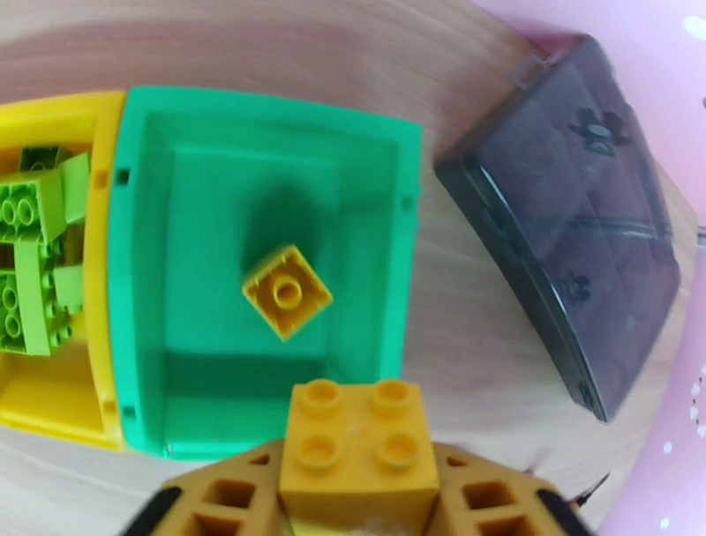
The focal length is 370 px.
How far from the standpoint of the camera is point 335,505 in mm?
62

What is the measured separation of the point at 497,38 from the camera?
237 millimetres

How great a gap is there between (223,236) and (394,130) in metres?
0.11

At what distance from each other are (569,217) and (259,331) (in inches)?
8.11

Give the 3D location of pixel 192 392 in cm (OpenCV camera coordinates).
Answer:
(-9.7, 7.0, 19.8)

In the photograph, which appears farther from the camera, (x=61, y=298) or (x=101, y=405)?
(x=61, y=298)

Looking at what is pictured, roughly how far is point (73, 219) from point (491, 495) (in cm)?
19.6

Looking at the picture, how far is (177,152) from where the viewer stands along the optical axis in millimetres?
178

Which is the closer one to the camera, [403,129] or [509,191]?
[403,129]

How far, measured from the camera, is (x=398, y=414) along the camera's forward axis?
76 millimetres

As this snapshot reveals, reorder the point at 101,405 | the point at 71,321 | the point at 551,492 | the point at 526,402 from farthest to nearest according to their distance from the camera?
the point at 526,402
the point at 71,321
the point at 101,405
the point at 551,492

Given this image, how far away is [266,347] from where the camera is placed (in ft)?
0.69

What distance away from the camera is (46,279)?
0.453 feet

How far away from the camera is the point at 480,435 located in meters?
0.28

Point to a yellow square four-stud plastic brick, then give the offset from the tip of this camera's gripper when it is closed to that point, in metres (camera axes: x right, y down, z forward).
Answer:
(358, 441), offset (-0.002, -0.014, -0.019)

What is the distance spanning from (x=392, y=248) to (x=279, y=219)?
0.272 ft

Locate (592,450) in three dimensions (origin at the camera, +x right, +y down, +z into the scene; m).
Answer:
(0.318, 0.234, 0.371)

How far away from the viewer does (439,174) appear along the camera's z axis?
22.6cm
